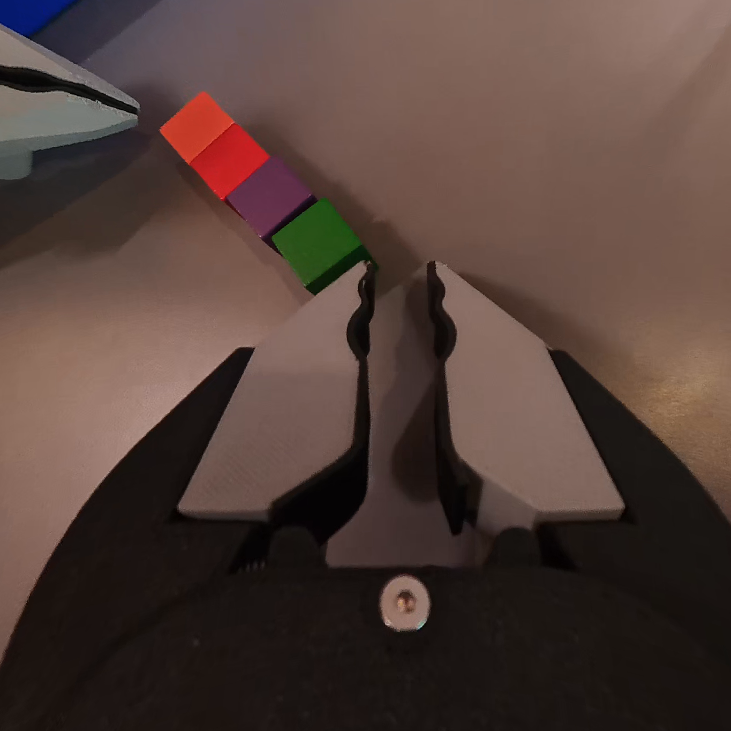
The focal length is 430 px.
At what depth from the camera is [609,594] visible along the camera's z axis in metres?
0.05

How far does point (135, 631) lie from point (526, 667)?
45 mm

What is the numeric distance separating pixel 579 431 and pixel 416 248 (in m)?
0.11

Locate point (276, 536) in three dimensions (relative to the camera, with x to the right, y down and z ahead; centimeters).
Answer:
(-1.2, 2.3, 6.5)

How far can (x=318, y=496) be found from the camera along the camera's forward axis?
0.07 meters

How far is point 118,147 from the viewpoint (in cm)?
21.5

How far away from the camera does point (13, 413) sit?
8.12 inches

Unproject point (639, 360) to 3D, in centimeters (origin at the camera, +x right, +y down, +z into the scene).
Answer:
(9.1, -0.2, 13.6)

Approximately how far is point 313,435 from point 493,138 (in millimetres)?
146

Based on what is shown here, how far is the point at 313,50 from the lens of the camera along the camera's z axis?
0.19m

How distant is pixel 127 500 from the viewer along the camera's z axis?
0.07m

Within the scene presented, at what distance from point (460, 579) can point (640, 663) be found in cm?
2.0

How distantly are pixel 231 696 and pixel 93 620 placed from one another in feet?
0.07

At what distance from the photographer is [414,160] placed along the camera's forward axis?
0.555 feet

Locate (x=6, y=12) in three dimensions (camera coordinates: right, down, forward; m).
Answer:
(-0.198, -0.196, 0.231)

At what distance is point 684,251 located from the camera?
135 mm

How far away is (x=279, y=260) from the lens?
180 millimetres

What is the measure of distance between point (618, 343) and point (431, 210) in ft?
0.28
